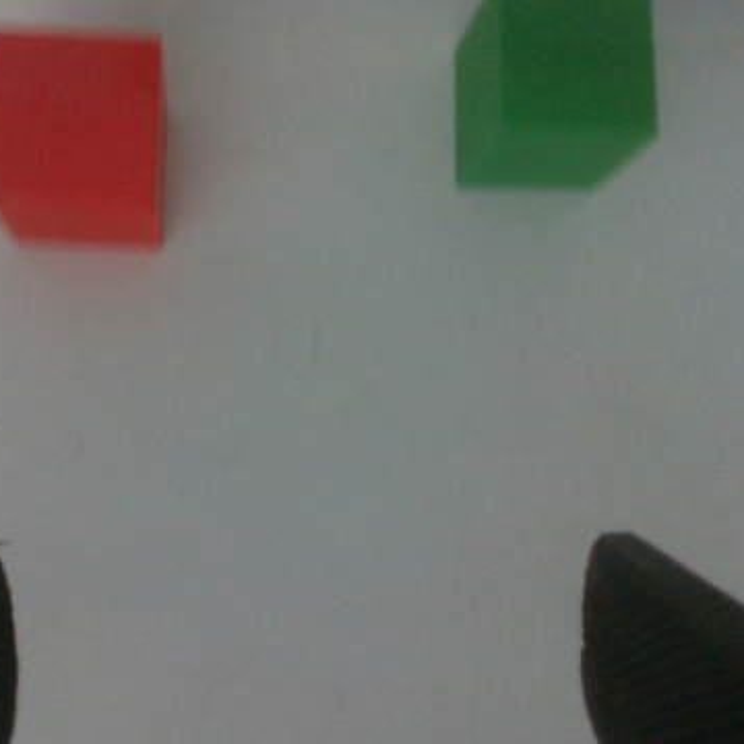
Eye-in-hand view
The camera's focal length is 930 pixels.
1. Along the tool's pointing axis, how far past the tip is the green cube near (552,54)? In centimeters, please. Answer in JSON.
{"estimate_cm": 18.9}
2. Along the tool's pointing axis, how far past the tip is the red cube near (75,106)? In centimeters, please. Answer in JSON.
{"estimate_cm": 17.9}
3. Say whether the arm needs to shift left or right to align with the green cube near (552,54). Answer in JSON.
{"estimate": "right"}
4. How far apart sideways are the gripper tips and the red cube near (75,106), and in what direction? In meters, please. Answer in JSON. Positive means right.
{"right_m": -0.058}
